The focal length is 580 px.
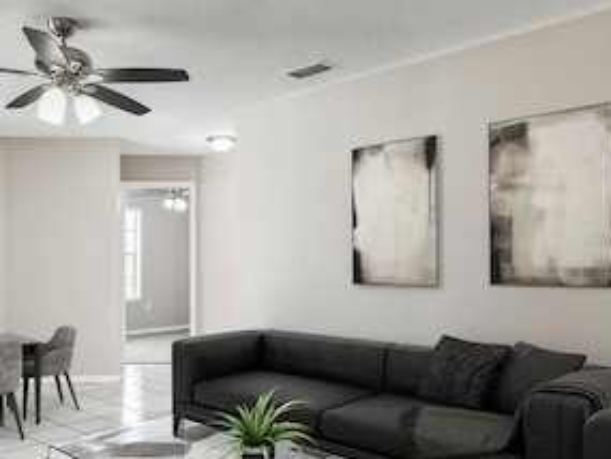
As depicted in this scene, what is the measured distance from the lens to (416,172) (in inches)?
170

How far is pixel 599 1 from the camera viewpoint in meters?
3.47

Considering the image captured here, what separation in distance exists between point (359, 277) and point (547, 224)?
4.77ft

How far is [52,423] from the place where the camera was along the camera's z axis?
4678 millimetres

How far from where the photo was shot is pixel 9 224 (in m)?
6.51

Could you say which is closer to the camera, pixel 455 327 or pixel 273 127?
pixel 455 327

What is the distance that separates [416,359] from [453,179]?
4.13ft

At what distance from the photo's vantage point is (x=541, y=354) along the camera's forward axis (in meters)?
3.44

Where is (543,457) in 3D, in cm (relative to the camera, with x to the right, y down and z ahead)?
(105, 102, 264)

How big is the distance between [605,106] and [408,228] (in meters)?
1.44

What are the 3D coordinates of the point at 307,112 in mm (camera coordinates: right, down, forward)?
(-4, -982, 5077)

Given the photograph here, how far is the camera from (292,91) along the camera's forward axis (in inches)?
201

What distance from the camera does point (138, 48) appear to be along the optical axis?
12.9ft

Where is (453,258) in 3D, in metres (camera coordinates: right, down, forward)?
(1.00, 0.21, 4.11)

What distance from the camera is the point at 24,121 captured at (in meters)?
5.82

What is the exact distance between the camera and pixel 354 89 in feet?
15.7

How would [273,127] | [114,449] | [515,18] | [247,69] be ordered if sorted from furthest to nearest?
[273,127]
[247,69]
[515,18]
[114,449]

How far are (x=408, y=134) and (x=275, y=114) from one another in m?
1.43

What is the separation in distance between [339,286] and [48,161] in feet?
12.9

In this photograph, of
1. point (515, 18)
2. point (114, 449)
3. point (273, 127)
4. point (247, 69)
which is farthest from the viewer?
point (273, 127)

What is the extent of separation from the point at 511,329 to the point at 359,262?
49.5 inches

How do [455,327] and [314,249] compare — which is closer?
[455,327]

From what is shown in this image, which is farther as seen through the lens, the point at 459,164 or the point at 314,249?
the point at 314,249
